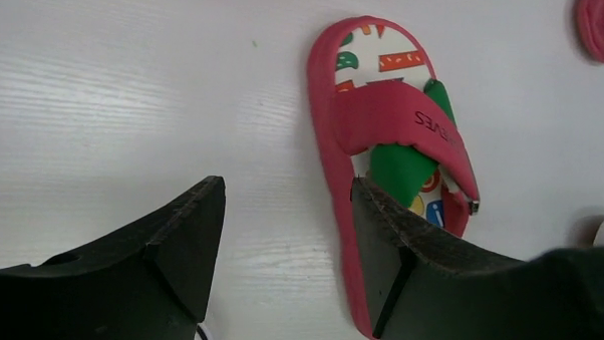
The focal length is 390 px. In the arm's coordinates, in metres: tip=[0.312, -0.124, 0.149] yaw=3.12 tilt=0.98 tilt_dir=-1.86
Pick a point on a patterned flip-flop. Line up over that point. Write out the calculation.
Patterned flip-flop: pixel (378, 99)
Going straight down, the gripper lands at: (223, 172)
Offset right in the image ~ 0.085 m
Offset up in the image ~ 0.046 m
Image right, in the arm's axes = (cos(yaw), sin(yaw)) = (cos(3.12), sin(3.12)) = (-1.000, 0.022)
Image up, in the arm's axes = (-sin(yaw), cos(yaw)) = (-0.022, -1.000)
Move = offset right * image right + offset up * image up = 0.085 * (-1.000, 0.022) + 0.046 * (-0.022, -1.000) = (-0.086, -0.044) m
Goal = tip + move = (0.312, -0.124) + (-0.086, -0.044) = (0.226, -0.168) m
Length of the move = sqrt((-0.086)**2 + (-0.044)**2) = 0.097 m
Lined up before moving (within 0.02 m)? 0.097 >= 0.02, so no
